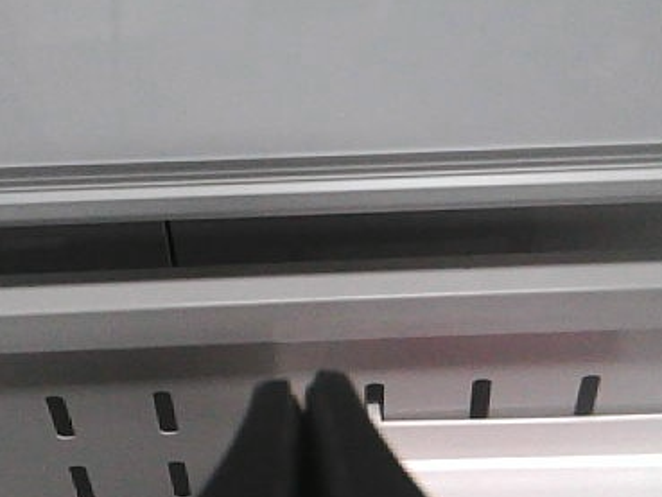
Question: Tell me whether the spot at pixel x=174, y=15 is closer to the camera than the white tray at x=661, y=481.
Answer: yes

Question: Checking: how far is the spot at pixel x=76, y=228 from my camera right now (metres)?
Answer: around 0.283 metres

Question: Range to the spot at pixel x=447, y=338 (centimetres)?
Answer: around 32.1 centimetres

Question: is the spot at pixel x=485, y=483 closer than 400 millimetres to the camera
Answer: yes

